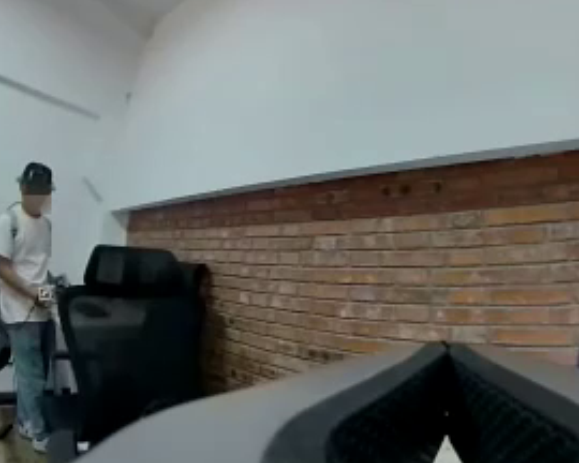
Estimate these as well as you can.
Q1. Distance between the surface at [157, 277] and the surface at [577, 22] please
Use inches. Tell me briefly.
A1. A string stretched from the surface at [157, 277] to the surface at [577, 22] would measure 65.8 in.

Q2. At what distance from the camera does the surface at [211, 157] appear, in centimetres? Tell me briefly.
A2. The depth of the surface at [211, 157] is 164.3 cm.

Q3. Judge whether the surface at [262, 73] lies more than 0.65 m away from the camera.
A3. yes

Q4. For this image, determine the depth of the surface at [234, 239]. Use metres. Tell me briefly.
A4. In this image, the depth of the surface at [234, 239] is roughly 1.689 m.

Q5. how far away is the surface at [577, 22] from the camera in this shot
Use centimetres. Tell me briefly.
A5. The camera is separated from the surface at [577, 22] by 51.4 cm.

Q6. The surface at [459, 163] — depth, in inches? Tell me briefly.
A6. The surface at [459, 163] has a depth from the camera of 35.1 in.

